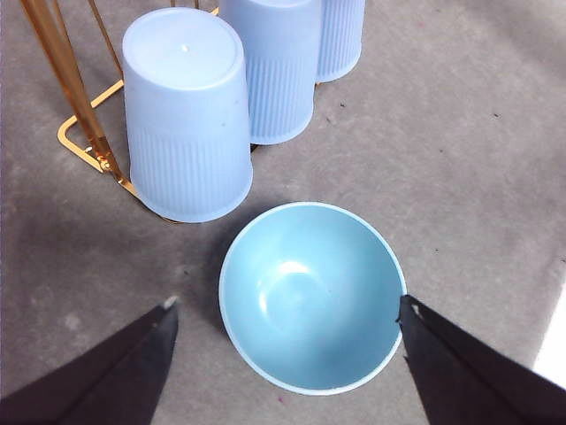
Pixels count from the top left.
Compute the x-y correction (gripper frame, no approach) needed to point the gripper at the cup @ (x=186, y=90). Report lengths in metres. You'd move 0.049 m left and 0.059 m up.
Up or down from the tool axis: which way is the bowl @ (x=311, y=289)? The gripper should go down.
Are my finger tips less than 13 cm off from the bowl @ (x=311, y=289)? nope
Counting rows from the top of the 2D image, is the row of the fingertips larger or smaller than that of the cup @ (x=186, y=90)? The row number is larger for the fingertips.
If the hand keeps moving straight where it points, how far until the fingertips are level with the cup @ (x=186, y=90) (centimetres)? 8.9 cm in the pointing direction.
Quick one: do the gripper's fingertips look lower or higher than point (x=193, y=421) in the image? The gripper's fingertips are higher in the image.
